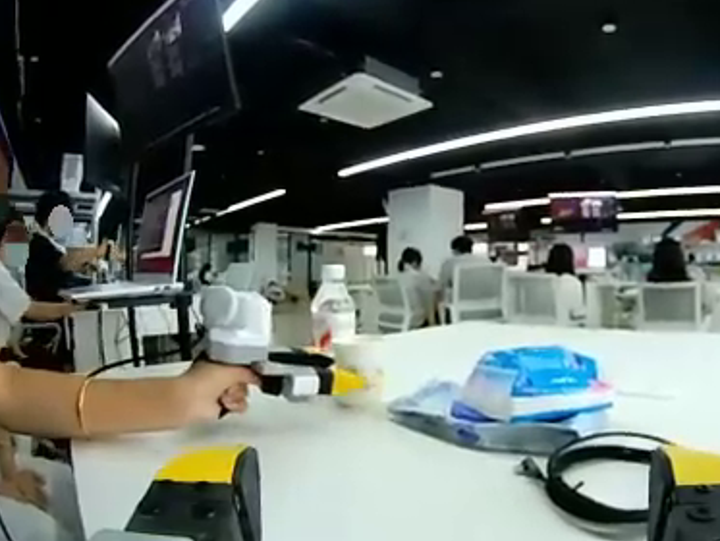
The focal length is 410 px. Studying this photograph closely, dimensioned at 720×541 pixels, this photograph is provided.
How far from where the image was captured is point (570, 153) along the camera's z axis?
4.668 meters

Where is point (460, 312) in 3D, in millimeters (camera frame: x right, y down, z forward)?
(820, 343, 3285)

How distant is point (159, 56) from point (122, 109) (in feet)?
0.906

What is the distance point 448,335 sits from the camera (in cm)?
108.4

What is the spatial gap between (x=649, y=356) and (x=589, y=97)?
396.4 centimetres

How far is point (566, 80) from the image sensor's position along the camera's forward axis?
3.309 m

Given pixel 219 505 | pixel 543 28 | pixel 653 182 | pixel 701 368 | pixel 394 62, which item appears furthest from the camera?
pixel 653 182

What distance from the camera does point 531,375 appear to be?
1.145 feet

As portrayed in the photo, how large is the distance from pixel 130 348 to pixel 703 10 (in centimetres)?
409.4

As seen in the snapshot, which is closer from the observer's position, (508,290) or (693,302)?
(693,302)

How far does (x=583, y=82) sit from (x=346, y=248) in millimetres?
3576

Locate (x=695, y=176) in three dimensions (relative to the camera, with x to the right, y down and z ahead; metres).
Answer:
(4.417, -1.312, 4.041)

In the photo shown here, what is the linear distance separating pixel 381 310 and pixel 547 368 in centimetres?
383.3

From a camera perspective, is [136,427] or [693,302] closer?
[136,427]

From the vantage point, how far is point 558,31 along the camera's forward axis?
256.8 centimetres

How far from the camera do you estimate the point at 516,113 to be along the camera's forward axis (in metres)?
4.185

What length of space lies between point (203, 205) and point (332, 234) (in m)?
1.923

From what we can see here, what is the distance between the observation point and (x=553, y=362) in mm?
373

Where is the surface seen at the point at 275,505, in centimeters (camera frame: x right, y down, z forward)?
(-7.1, 17.0, 26.4)

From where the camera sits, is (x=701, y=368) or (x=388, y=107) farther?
(x=388, y=107)

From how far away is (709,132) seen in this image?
11.659ft

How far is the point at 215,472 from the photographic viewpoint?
88 mm

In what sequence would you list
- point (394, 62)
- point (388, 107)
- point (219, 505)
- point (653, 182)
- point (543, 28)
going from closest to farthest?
point (219, 505)
point (543, 28)
point (394, 62)
point (388, 107)
point (653, 182)
